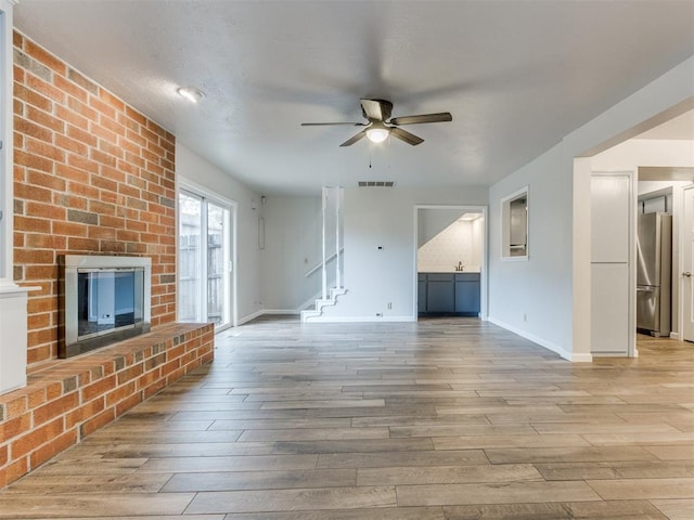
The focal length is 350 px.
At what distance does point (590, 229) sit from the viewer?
3.85 metres

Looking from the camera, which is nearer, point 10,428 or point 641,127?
point 10,428

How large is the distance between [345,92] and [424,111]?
2.61 ft

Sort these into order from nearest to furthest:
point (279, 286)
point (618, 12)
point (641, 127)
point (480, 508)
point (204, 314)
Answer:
1. point (480, 508)
2. point (618, 12)
3. point (641, 127)
4. point (204, 314)
5. point (279, 286)

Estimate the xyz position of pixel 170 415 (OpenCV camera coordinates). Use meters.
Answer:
(-1.25, 1.10, 2.45)

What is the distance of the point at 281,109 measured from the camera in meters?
3.11

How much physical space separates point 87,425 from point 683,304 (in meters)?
6.84

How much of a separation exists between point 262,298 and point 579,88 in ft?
20.8

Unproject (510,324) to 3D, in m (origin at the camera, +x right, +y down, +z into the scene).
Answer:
(2.61, 1.03, 5.55)

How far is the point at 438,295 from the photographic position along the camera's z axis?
709 centimetres

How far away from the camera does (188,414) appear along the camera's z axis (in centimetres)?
248

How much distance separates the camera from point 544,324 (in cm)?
443

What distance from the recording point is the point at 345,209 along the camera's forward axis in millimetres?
6512

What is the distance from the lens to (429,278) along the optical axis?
280 inches

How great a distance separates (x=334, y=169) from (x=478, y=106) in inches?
101

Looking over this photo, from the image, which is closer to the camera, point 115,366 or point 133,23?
point 133,23

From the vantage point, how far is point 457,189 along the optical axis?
21.3 feet

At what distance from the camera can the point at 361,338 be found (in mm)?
5012

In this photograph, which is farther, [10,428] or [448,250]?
[448,250]

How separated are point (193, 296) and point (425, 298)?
14.5 ft

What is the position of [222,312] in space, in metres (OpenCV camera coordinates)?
(-2.04, 0.86, 5.69)

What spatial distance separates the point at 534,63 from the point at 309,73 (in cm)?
154

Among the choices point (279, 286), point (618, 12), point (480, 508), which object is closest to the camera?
point (480, 508)
